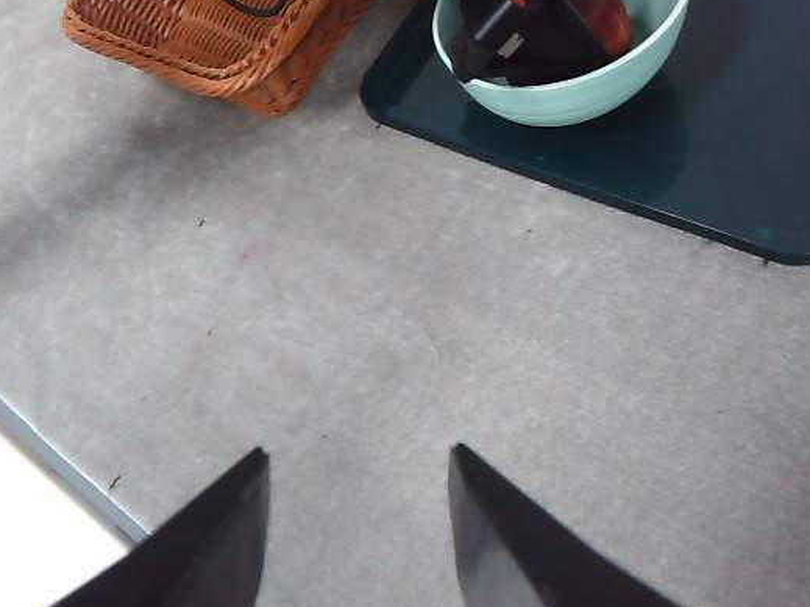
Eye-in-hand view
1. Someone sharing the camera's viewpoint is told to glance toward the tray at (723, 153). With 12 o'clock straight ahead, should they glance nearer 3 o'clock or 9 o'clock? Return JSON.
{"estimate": "3 o'clock"}
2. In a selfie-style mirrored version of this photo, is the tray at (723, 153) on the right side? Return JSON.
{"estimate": "no"}
